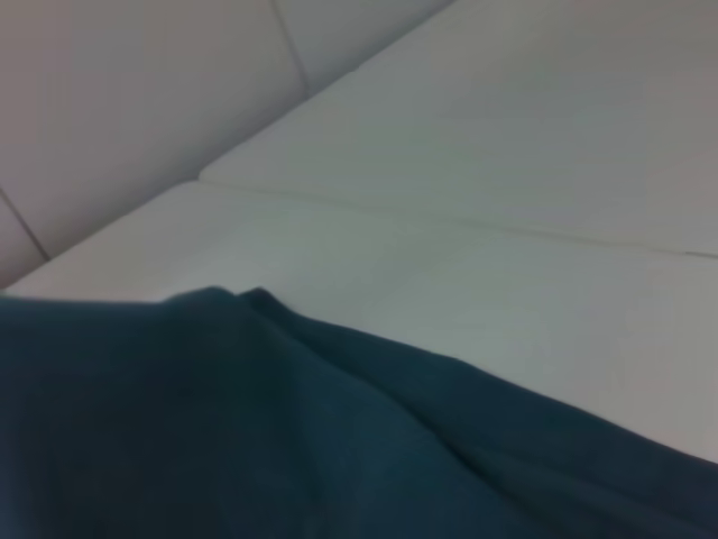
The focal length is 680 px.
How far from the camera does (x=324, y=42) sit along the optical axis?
0.90 m

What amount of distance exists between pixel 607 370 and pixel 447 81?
49.4 centimetres

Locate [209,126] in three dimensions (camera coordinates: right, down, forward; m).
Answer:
(-0.187, -0.176, 0.819)

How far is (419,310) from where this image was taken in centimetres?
40.4

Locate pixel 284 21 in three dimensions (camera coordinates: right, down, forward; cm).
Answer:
(-10.1, -31.2, 85.3)

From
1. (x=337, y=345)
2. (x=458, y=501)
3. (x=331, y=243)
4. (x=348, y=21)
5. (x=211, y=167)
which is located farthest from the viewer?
(x=348, y=21)

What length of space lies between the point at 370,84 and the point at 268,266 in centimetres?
38.6

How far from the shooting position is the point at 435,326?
1.267 feet

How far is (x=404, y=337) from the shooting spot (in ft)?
1.27

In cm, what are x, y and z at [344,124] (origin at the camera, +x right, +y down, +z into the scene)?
(-2.2, -16.1, 73.7)

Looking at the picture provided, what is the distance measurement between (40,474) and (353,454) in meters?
0.17

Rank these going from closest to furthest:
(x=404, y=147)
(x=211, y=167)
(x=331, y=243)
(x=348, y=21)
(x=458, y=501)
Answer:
(x=458, y=501)
(x=331, y=243)
(x=404, y=147)
(x=211, y=167)
(x=348, y=21)

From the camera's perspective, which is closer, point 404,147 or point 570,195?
point 570,195

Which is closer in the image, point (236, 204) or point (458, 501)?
point (458, 501)

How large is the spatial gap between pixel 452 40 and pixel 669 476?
0.70m

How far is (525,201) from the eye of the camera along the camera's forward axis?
468 mm

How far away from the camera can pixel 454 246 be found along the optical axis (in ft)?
1.48

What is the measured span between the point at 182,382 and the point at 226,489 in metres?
0.09

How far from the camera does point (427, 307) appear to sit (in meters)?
0.40

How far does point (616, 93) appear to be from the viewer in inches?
22.24

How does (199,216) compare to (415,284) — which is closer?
(415,284)

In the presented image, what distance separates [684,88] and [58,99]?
23.23 inches

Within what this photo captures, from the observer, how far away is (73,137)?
2.377 feet
